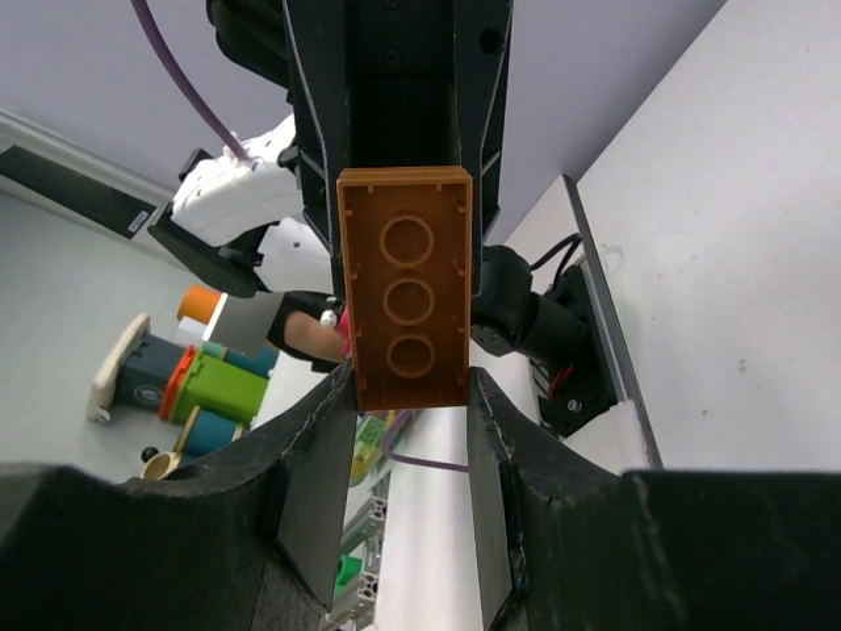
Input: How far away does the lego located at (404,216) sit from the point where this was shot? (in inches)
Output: 4.7
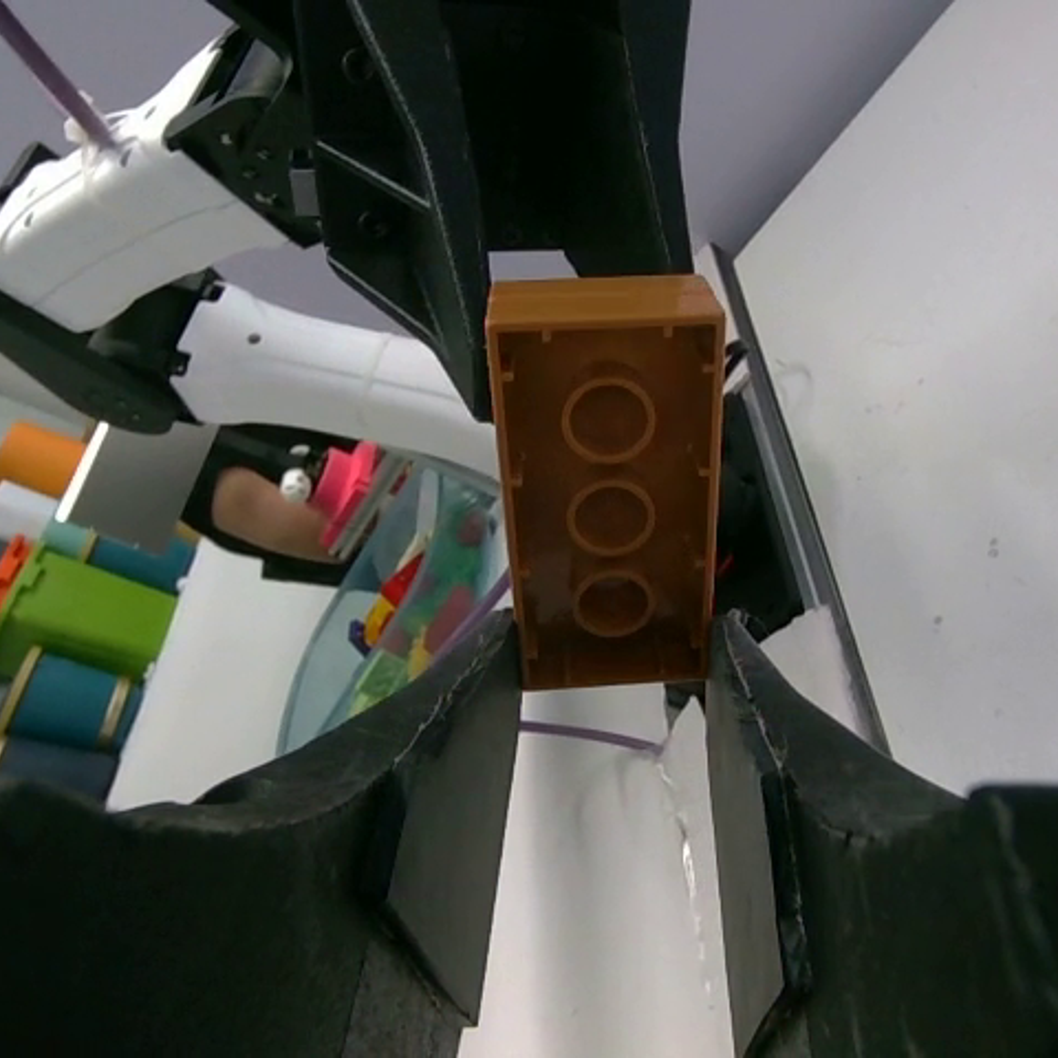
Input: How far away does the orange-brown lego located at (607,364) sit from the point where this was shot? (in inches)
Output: 4.6
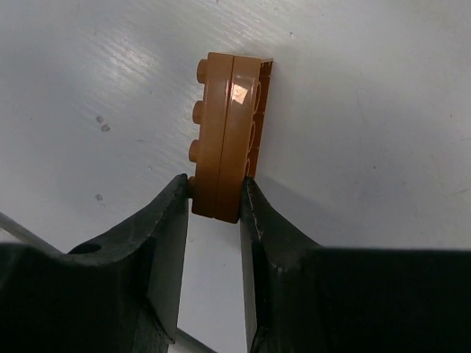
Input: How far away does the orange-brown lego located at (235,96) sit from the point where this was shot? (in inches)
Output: 5.2
